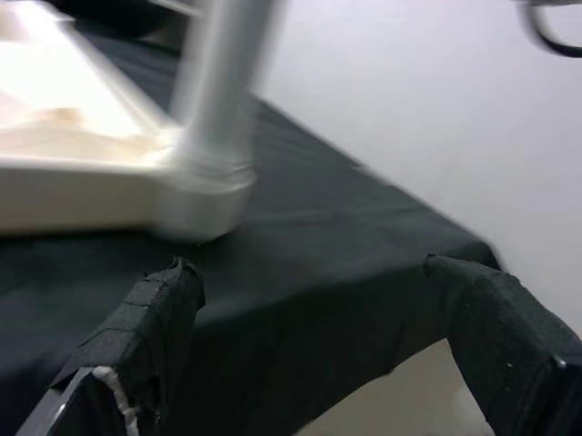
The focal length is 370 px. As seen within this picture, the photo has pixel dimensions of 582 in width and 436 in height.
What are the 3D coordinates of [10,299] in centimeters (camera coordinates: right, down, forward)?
(-11.8, 3.3, 15.3)

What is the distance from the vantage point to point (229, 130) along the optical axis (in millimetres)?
204

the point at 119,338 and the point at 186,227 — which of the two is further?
the point at 186,227

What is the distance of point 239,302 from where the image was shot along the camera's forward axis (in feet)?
0.686

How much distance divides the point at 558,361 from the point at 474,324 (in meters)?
0.021

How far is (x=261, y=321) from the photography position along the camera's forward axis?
21.5 centimetres

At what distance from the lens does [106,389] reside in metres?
0.061

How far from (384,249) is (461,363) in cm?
27.1

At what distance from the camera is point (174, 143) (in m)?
0.209

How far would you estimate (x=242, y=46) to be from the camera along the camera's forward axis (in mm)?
186

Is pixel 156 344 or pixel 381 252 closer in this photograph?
pixel 156 344

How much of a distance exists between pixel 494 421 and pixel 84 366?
76 millimetres

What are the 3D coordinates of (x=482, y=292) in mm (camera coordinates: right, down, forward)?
(40, 16, 80)

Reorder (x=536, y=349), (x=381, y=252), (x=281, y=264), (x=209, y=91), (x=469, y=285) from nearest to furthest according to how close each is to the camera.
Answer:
(x=536, y=349) < (x=469, y=285) < (x=209, y=91) < (x=281, y=264) < (x=381, y=252)

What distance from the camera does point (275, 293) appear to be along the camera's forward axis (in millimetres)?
230

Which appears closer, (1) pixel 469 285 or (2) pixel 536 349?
(2) pixel 536 349

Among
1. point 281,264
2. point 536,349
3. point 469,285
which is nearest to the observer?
point 536,349

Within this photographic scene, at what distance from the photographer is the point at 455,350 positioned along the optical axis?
8.9 cm

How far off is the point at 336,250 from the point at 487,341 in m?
0.238

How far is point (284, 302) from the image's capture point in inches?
9.04

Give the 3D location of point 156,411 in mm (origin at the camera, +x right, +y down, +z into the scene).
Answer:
(-28, 39, 74)
